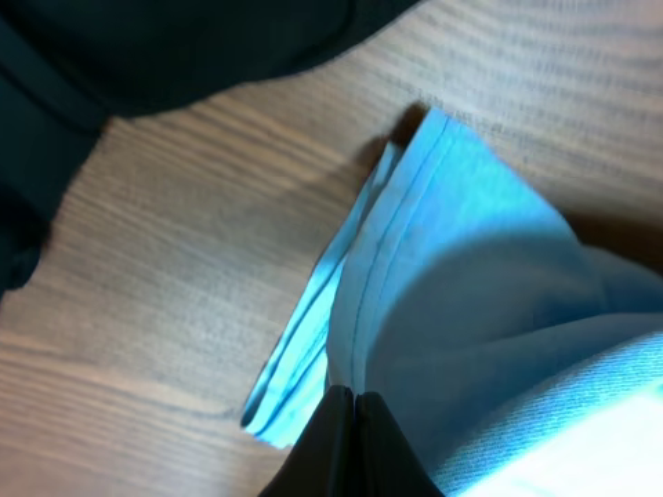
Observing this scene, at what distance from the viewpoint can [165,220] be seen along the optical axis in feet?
0.731

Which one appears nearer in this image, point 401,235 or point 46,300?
point 401,235

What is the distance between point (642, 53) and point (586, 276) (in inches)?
4.20

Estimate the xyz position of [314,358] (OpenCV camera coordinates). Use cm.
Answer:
(-0.9, 6.1, 25.0)

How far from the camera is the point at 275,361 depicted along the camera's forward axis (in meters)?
0.252

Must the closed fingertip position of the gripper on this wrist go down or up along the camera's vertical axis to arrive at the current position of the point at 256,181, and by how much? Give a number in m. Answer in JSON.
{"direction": "up", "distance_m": 0.066}

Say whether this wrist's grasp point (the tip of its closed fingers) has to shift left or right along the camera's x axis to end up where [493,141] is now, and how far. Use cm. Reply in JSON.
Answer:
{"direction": "right", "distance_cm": 7.1}

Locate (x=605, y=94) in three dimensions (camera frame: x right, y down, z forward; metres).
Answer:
(0.126, -0.071, 0.197)

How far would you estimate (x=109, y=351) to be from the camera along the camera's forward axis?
0.827ft

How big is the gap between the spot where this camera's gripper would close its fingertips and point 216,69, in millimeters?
144

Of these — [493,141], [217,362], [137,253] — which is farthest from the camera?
[217,362]

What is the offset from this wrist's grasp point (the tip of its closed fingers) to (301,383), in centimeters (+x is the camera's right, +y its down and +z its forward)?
(-2.1, 4.2, 16.0)

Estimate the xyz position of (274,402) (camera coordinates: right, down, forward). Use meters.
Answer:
(-0.033, 0.089, 0.261)

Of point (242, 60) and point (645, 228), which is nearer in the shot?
point (242, 60)

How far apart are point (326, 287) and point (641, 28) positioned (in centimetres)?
18.6

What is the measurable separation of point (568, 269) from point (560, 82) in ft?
0.299

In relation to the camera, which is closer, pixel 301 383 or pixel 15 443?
pixel 301 383

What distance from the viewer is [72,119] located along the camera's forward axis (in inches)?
6.85

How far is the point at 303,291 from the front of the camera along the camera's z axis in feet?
0.776

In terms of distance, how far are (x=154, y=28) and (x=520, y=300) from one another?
20.1cm

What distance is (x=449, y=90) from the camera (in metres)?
0.198

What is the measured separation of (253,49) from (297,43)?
0.017 meters

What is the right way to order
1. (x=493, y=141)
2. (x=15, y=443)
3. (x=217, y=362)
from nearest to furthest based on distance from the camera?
1. (x=493, y=141)
2. (x=217, y=362)
3. (x=15, y=443)

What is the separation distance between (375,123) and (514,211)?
80 millimetres

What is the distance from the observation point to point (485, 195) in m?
0.211

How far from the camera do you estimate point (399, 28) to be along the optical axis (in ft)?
0.620

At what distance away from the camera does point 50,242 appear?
22.8cm
